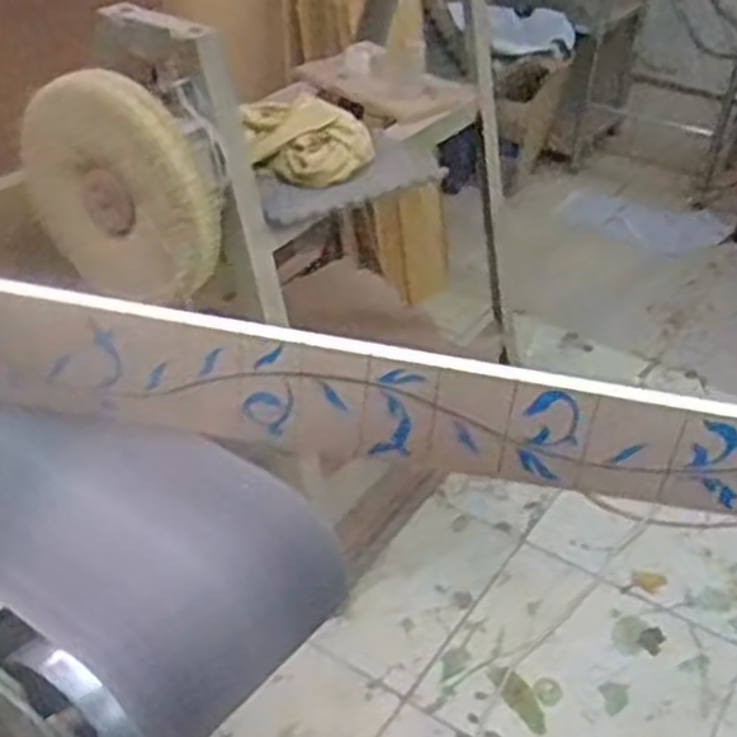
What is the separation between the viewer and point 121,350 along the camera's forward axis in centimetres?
36.4

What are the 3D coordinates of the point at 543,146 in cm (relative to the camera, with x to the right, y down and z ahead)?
(47.4, -59.9, 265.8)

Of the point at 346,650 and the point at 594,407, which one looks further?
the point at 346,650

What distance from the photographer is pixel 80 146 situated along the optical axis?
1038mm

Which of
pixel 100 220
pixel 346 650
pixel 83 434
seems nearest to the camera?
pixel 83 434

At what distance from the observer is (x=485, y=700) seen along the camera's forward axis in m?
1.417

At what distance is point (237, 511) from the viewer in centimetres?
34.6

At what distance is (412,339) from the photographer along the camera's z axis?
1.817 m

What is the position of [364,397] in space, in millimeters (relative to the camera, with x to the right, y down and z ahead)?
(-2, 11, 357)

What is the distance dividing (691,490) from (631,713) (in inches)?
46.74

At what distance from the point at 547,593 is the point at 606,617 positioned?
0.339ft

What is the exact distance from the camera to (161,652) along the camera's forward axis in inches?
11.88

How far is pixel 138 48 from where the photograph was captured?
113.5 centimetres

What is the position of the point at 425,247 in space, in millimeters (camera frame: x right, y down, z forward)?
(127, -269, 2194)

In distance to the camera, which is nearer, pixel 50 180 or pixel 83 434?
pixel 83 434

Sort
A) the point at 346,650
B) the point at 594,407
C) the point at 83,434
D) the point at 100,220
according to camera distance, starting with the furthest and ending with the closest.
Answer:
the point at 346,650
the point at 100,220
the point at 83,434
the point at 594,407

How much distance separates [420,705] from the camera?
1.407 m

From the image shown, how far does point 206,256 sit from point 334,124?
399 mm

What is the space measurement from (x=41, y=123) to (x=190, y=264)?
0.753 feet

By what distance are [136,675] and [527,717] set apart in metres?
1.219

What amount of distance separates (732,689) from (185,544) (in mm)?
1341

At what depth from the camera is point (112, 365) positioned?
0.368 m

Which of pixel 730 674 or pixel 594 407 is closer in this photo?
pixel 594 407
